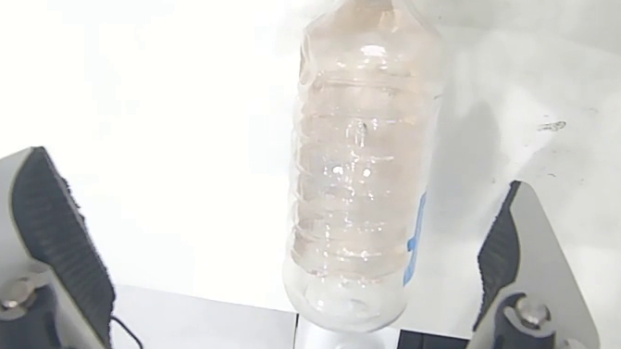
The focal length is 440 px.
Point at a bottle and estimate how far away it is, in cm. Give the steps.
Pixel: (370, 62)
Edges: (297, 115), (434, 128)
Size in the image = sqrt((434 - 297)^2 + (128 - 115)^2) = 138 px
Actual size: about 5.8 cm
Distance = focal length * actual size / size in the image = 440 * 5.8 / 138 = 18.5 cm
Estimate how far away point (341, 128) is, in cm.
17.9
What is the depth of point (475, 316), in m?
0.28
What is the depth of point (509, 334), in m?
0.08
